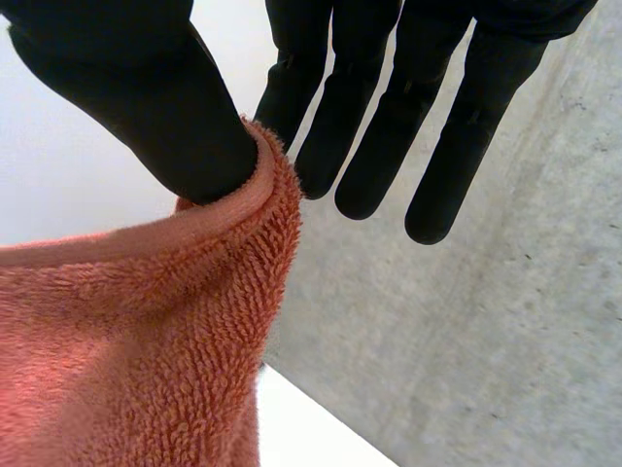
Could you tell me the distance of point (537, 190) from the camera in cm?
63.6

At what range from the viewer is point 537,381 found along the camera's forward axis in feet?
1.953

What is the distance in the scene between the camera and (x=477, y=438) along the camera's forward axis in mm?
624

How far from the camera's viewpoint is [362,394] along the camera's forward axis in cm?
72.5

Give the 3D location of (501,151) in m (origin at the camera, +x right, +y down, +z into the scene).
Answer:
(0.341, -0.140, 0.672)

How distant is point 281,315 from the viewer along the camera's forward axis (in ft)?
2.746

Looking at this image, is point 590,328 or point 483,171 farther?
point 483,171

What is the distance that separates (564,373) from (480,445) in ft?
0.580

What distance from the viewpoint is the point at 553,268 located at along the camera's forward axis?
609 mm

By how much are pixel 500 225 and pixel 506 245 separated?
3.7 centimetres

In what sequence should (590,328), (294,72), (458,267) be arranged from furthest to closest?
(458,267), (590,328), (294,72)

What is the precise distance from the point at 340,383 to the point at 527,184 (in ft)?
1.637

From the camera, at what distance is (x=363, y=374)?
2.398ft

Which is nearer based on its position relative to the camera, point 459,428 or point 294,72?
point 294,72

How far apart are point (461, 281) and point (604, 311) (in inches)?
8.13

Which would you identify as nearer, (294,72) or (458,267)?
(294,72)

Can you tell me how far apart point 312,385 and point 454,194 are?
2.411 ft

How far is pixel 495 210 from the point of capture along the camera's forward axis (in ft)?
2.174

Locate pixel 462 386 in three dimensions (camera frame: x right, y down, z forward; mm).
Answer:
(263, 266, 647)

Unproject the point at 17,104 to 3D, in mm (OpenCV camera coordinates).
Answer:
(-390, -169, 510)

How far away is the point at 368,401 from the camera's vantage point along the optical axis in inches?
28.28

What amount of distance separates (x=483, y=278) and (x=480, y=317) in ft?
0.217

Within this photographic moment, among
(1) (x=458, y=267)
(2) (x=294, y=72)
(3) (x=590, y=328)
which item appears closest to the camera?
(2) (x=294, y=72)
